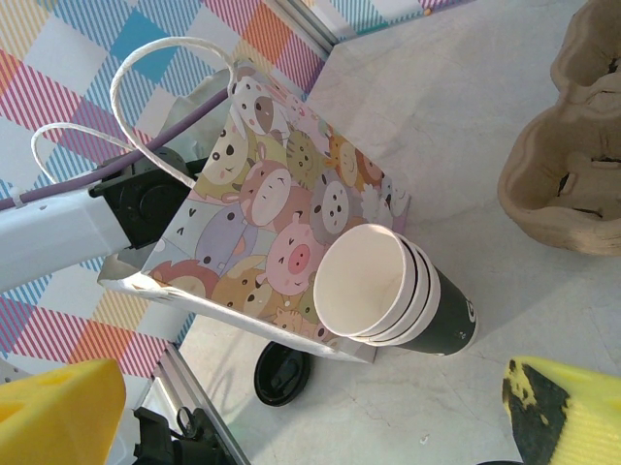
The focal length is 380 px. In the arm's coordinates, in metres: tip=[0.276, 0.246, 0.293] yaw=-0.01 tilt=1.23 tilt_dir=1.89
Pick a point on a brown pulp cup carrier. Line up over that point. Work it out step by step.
Brown pulp cup carrier: at (559, 186)
Spot straight below the gripper: below the picture
Error right in the picture ≈ 0.062 m
Error up in the picture ≈ 0.187 m
Picture right, in the arm's axes = (cos(yaw), sin(yaw)) = (cos(-0.01), sin(-0.01)) = (1.000, -0.010)
Picture up, in the arm's axes = (-sin(yaw), cos(yaw)) = (0.010, 1.000)
Move = error right · picture right + error up · picture up = 0.062 · (1.000, -0.010) + 0.187 · (0.010, 1.000) = (0.064, 0.186) m
Goal = tip + move = (0.276, 0.246) + (0.064, 0.186) = (0.340, 0.432) m
Length of the move = √(0.064² + 0.186²) = 0.197 m
Lined up before moving (within 0.02 m)? 0.197 ≥ 0.02, so no
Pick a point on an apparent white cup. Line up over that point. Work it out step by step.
Apparent white cup: at (367, 273)
Spot straight below the gripper: below the picture
Error right in the picture ≈ -0.096 m
Error up in the picture ≈ 0.149 m
Picture right, in the arm's axes = (cos(yaw), sin(yaw)) = (cos(-0.01), sin(-0.01)) = (1.000, -0.010)
Picture up, in the arm's axes = (-sin(yaw), cos(yaw)) = (0.010, 1.000)
Move = error right · picture right + error up · picture up = -0.096 · (1.000, -0.010) + 0.149 · (0.010, 1.000) = (-0.095, 0.150) m
Goal = tip + move = (0.276, 0.246) + (-0.095, 0.150) = (0.181, 0.396) m
Length of the move = √((-0.095)² + 0.150²) = 0.178 m
Lined up before moving (within 0.02 m)? 0.178 ≥ 0.02, so no
